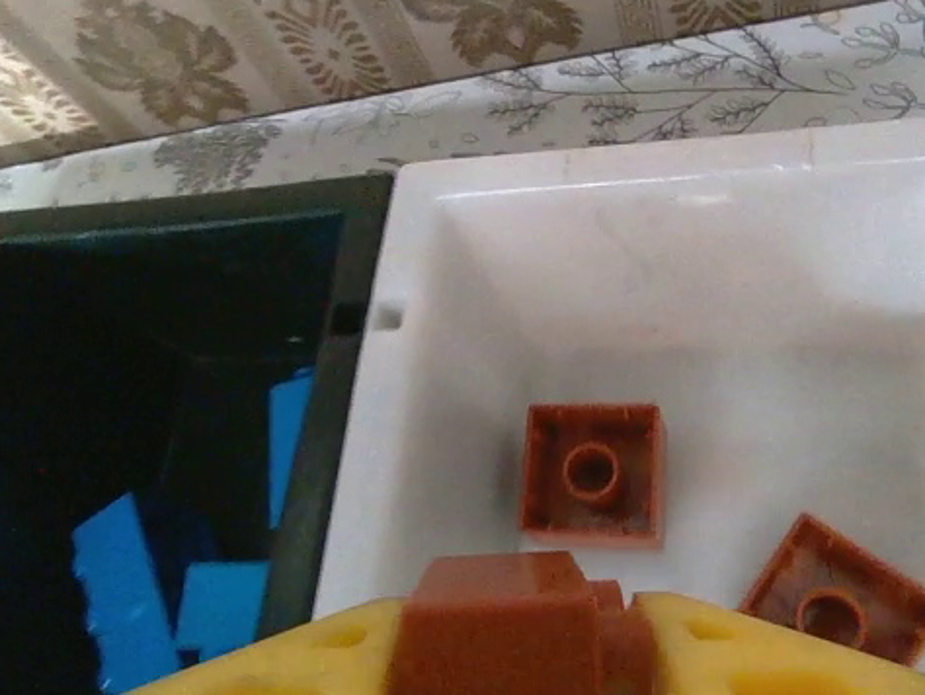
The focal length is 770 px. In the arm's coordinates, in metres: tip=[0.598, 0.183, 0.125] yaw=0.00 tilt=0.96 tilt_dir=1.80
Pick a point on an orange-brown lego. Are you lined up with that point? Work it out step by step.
Orange-brown lego: at (826, 588)
Spot straight below the gripper: (526, 633)
Error right in the image ≈ 0.041 m
Error up in the image ≈ 0.015 m
Image right, in the arm's axes = (cos(yaw), sin(yaw)) = (cos(0.00), sin(0.00)) = (1.000, 0.000)
Image up, in the arm's axes = (-sin(yaw), cos(yaw)) = (0.000, 1.000)
Move = error right * image right + error up * image up = 0.041 * (1.000, 0.000) + 0.015 * (0.000, 1.000) = (0.041, 0.015) m
Goal = tip + move = (0.598, 0.183) + (0.041, 0.015) = (0.639, 0.198) m
Distance to move = sqrt(0.041^2 + 0.015^2) = 0.044 m
Lined up (within 0.02 m)? 0.044 >= 0.02, so no
